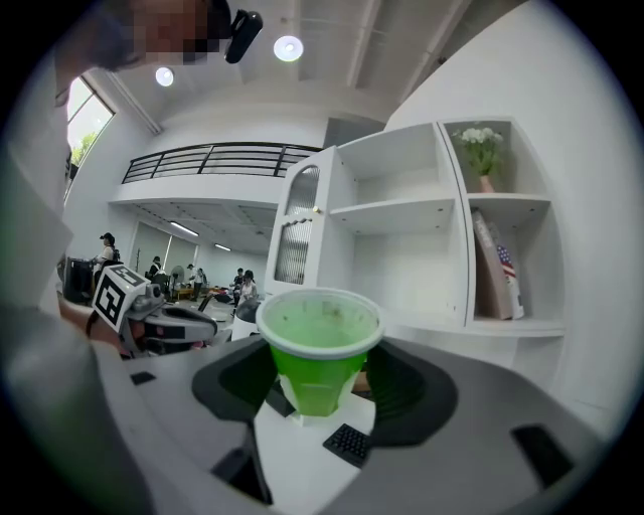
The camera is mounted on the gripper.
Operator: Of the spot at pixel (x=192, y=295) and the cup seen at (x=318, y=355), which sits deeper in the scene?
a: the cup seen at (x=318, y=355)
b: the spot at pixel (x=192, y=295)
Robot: b
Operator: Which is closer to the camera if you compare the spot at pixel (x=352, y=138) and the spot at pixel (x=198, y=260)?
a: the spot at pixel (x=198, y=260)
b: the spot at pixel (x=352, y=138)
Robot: b
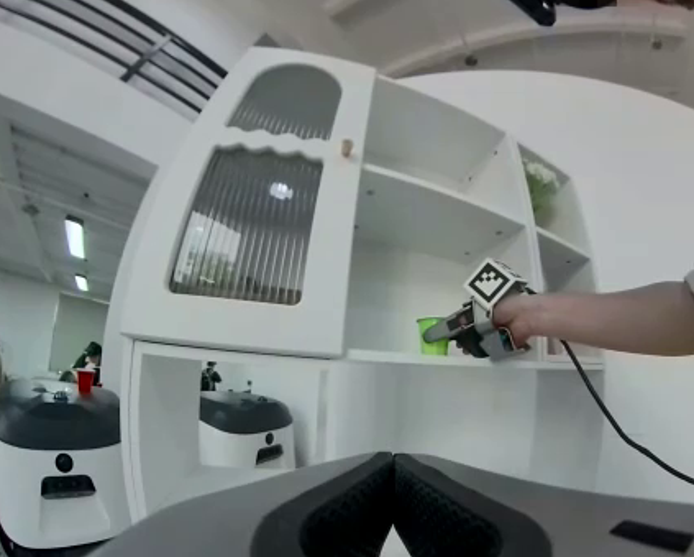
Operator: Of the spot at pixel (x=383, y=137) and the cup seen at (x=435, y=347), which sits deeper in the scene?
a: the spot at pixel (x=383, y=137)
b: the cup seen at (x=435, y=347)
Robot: a
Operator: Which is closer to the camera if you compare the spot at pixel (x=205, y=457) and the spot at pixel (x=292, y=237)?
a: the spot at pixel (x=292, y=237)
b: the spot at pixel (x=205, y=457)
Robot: a
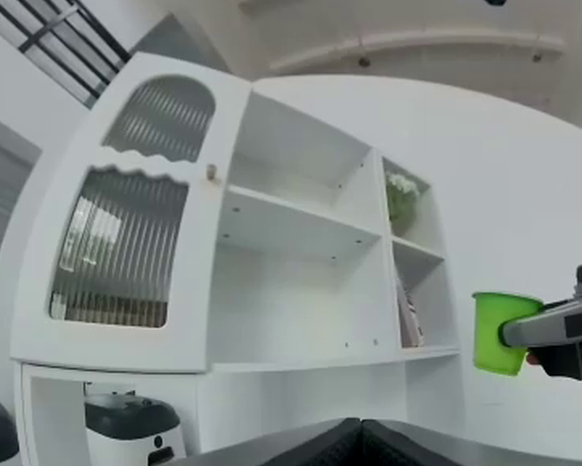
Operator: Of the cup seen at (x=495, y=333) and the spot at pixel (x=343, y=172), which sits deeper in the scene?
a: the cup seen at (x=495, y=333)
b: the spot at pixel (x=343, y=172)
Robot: b
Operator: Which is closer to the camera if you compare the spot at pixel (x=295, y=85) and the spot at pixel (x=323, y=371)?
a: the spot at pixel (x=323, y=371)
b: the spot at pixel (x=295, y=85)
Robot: a
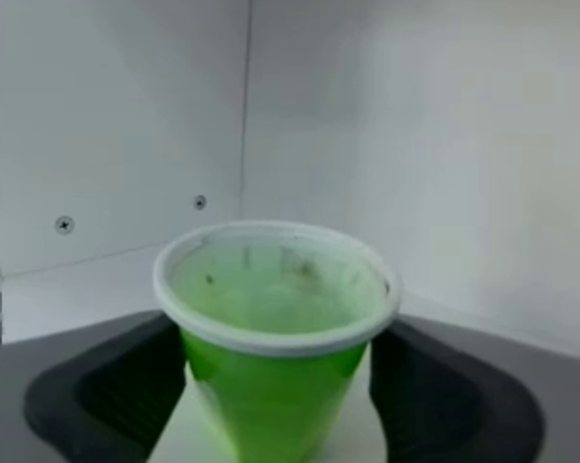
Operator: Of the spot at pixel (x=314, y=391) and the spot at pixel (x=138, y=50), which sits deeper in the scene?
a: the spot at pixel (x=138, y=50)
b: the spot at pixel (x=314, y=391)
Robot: a
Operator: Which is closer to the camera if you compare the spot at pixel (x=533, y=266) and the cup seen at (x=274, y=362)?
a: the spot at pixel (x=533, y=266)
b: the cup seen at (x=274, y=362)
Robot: b
